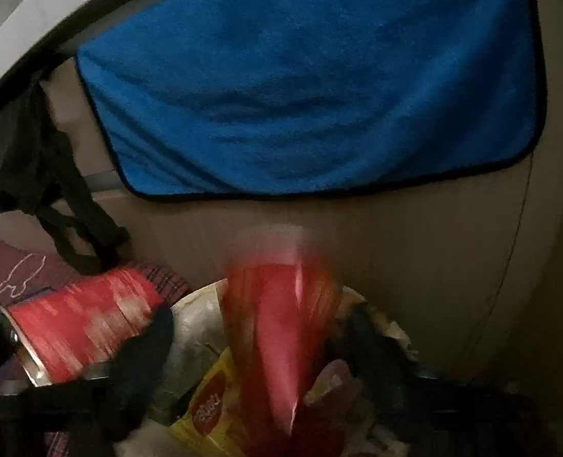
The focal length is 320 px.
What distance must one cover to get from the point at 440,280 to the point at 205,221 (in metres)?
0.232

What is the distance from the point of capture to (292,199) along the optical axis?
0.818 feet

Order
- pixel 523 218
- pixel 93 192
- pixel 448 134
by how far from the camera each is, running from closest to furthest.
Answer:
pixel 448 134 < pixel 523 218 < pixel 93 192

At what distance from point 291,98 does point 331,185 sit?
0.070 metres

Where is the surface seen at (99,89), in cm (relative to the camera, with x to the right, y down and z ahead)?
(-15.4, -12.0, 21.8)

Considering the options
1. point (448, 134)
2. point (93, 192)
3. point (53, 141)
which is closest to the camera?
point (448, 134)

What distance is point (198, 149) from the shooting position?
9.20 inches

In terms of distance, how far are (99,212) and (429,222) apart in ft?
0.974

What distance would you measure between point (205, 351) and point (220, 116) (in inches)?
7.75

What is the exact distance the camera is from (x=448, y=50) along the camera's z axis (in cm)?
15.0

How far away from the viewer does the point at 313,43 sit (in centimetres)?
17.0

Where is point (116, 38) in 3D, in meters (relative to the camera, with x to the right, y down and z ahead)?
(-0.128, -0.151, 0.191)

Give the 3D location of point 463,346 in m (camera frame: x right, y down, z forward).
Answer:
(0.227, 0.145, 0.322)

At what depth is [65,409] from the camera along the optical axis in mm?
57

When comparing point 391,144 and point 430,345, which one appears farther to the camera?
point 430,345

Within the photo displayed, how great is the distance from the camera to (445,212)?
22.9cm

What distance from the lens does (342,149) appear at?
0.687ft

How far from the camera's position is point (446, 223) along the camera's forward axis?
9.24 inches

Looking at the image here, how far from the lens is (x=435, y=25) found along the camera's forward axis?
0.143m

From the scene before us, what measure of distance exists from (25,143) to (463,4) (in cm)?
44.6

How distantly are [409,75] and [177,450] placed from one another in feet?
0.942

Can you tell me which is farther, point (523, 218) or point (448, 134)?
point (523, 218)

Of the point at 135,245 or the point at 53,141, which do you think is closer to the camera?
the point at 53,141
